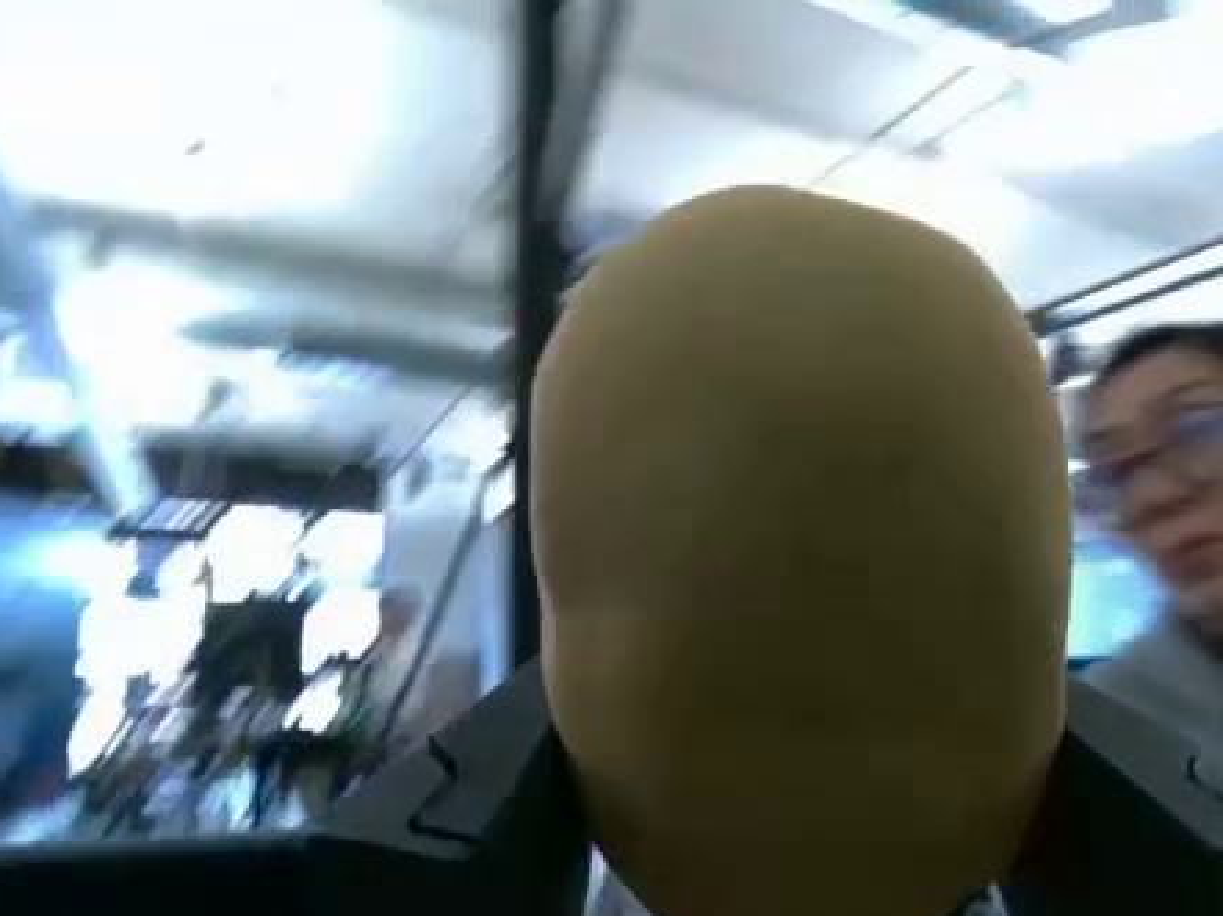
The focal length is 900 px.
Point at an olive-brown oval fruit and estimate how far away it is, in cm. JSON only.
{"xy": [798, 480], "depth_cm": 7.0}
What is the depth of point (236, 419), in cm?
414.6
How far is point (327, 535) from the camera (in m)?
4.16
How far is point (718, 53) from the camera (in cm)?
264.0
